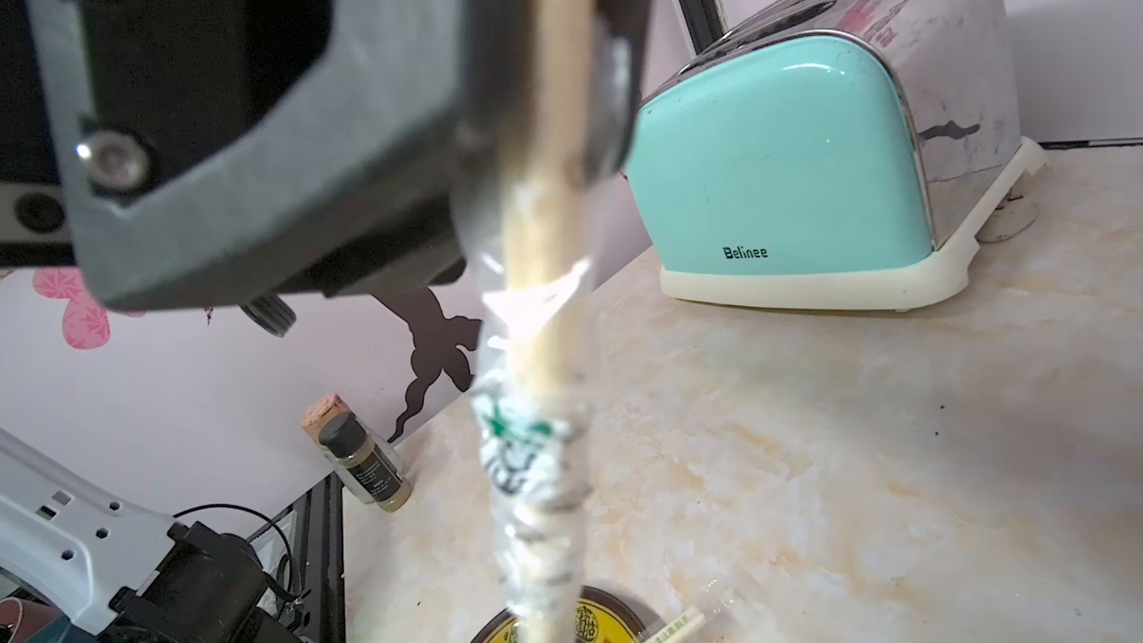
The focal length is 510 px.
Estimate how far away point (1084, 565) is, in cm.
22.0
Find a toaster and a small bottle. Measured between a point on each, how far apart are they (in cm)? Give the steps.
Toaster: pixel (832, 153), depth ≈ 33.2 cm
Small bottle: pixel (345, 434), depth ≈ 50.8 cm
Gap in the image plane ≈ 42.9 cm
Depth gap = 50.8 - 33.2 = 17.6 cm
Total distance = √(gap in the image plane² + depth gap²) = √(42.9² + 17.6²) = 46.4 cm
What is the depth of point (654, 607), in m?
0.311
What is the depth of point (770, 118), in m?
0.348
